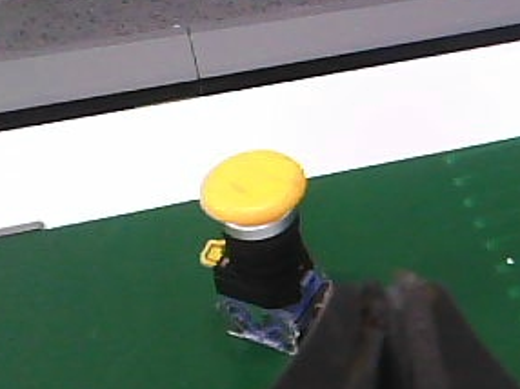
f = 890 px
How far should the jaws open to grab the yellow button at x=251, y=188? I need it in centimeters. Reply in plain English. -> Maybe 3.6 centimetres.
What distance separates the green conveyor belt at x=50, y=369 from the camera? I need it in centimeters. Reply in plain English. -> Somewhere near 34.9 centimetres.
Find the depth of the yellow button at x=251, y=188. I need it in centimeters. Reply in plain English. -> Estimated at 31.0 centimetres.
